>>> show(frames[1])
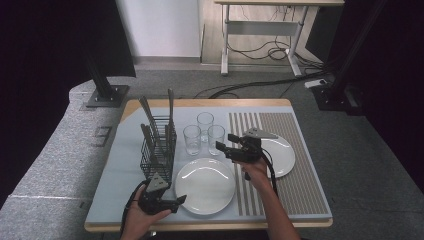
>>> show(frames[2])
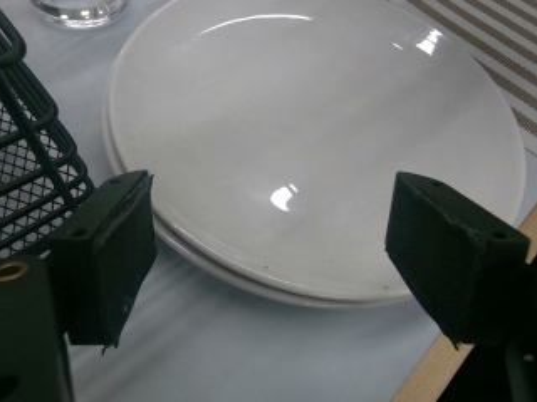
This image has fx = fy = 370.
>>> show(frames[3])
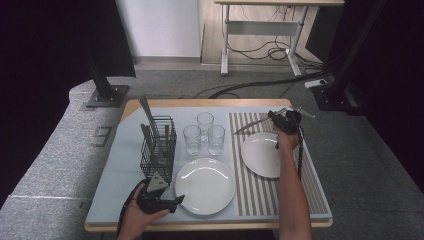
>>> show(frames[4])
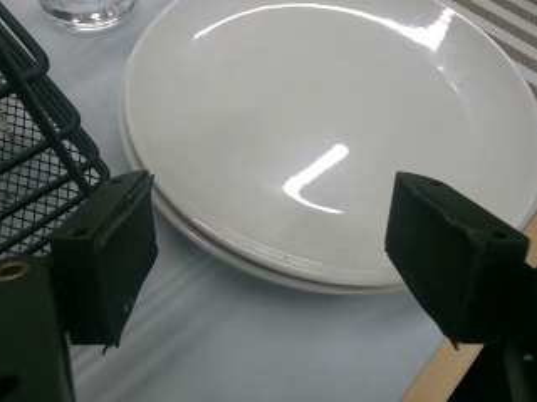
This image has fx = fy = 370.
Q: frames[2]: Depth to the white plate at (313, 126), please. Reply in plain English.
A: The picture puts the white plate at (313, 126) at a depth of 196 mm.
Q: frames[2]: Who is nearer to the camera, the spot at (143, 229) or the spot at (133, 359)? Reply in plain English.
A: The nearer to the camera, of the spot at (143, 229) and the spot at (133, 359), is the spot at (143, 229).
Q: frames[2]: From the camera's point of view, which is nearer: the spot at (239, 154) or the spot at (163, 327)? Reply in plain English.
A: Of the spot at (239, 154) and the spot at (163, 327), the camera is closer to the spot at (163, 327).
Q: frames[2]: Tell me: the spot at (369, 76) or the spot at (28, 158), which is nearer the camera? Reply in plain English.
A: Looking at the spot at (369, 76) and the spot at (28, 158), the camera sits closer to the spot at (28, 158).
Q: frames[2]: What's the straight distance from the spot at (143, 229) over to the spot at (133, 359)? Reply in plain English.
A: A string stretched from the spot at (143, 229) to the spot at (133, 359) would measure 71 mm.
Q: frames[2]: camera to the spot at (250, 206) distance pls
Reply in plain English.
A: From the lens, the spot at (250, 206) is about 166 mm away.
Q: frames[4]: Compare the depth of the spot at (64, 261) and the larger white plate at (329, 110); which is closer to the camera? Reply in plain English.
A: Checking the spot at (64, 261) against the larger white plate at (329, 110), the one with less depth is the spot at (64, 261).
